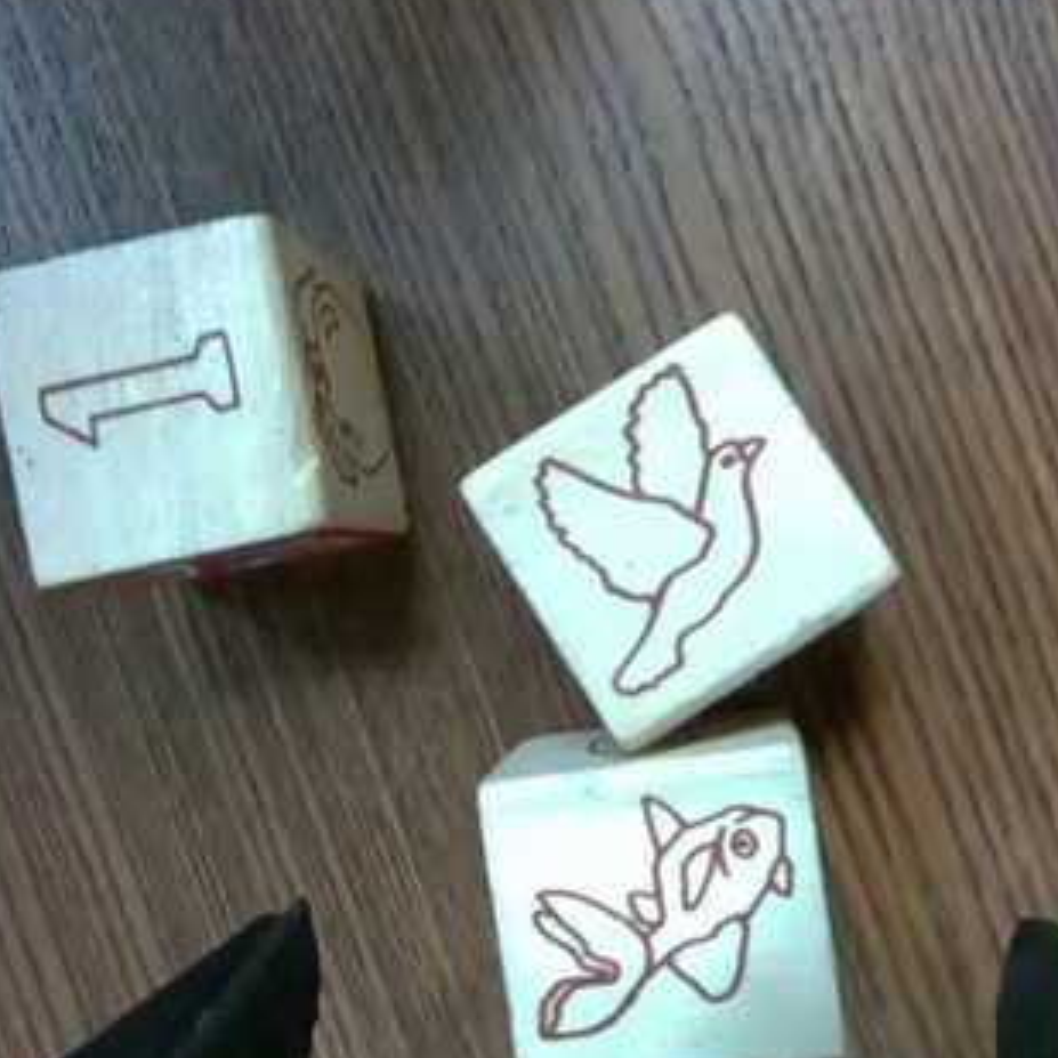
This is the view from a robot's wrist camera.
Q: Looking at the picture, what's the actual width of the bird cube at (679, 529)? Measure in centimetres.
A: My estimate is 2.9 cm.
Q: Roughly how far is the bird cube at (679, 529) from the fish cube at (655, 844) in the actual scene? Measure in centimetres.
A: 2.8 cm
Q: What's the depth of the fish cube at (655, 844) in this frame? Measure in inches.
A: Depth: 3.9 in.
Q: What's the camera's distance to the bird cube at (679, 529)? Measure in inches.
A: About 3.9 in from the camera.
